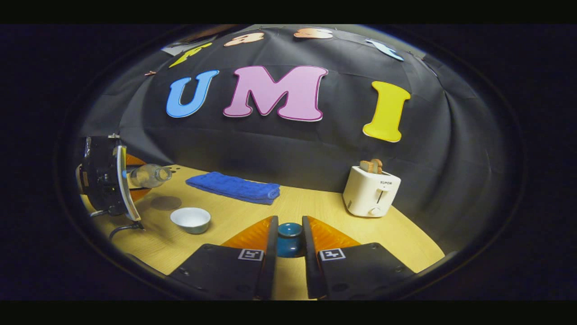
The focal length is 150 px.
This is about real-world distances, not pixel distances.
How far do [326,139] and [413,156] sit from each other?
436 mm

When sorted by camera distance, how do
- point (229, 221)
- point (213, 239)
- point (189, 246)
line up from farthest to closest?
point (229, 221)
point (213, 239)
point (189, 246)

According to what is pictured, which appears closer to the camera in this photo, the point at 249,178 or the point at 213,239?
the point at 213,239

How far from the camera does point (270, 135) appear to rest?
564 millimetres

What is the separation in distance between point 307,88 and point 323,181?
44.4 cm

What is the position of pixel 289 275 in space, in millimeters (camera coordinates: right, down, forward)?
(-1, 192, 163)

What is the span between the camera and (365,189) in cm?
33.9

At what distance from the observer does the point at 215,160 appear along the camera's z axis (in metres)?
0.629

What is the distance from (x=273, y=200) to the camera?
0.462 m

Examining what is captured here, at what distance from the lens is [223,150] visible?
23.90 inches

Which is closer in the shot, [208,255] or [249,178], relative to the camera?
[208,255]

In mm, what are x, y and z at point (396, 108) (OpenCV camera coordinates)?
(459, -283, 446)

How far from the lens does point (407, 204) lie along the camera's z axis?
0.532 meters

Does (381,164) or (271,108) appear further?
(271,108)

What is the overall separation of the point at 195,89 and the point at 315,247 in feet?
2.773

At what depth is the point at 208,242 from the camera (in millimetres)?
209

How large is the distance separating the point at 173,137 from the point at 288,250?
86.0 cm

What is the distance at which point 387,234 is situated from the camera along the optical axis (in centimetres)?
27.3

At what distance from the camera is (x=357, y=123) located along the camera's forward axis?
1.652ft

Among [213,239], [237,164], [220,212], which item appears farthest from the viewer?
[237,164]

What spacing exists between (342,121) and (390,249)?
0.510m

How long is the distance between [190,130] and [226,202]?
0.496 m

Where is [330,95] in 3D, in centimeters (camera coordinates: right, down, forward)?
(16.2, -32.2, 49.6)
